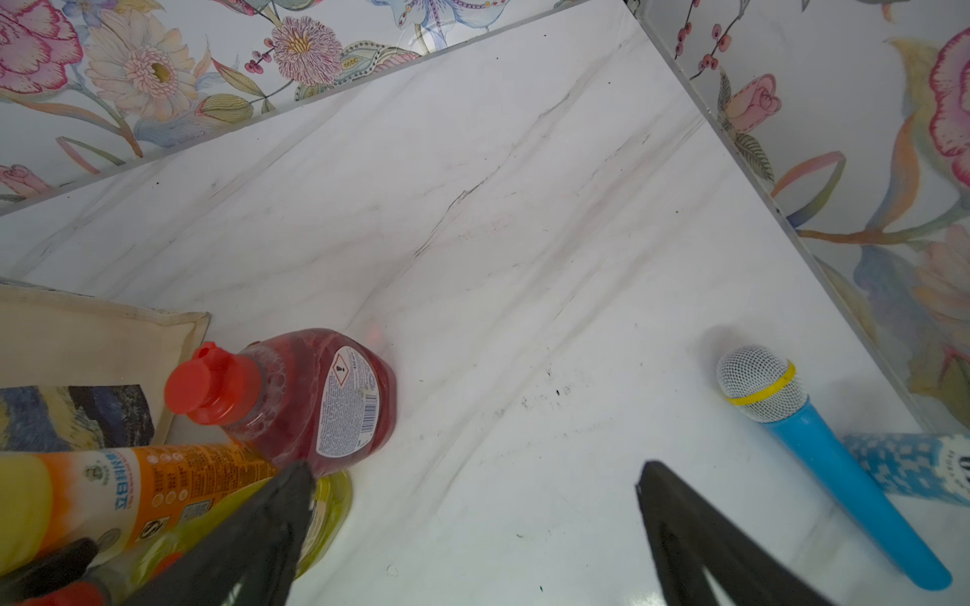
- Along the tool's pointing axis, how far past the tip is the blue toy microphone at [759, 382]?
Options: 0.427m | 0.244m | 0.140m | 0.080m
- 0.140m
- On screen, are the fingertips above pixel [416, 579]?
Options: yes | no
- yes
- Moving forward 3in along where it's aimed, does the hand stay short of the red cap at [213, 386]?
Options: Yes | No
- No
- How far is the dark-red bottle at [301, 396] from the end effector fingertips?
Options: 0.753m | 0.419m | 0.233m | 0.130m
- 0.130m
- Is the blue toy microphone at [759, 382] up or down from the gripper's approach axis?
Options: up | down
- down
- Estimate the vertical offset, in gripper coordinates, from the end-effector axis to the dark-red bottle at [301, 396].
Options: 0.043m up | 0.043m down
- 0.043m down
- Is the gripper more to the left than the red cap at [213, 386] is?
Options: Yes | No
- No
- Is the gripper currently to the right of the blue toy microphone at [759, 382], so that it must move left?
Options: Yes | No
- No
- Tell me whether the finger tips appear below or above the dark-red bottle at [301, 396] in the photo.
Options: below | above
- below
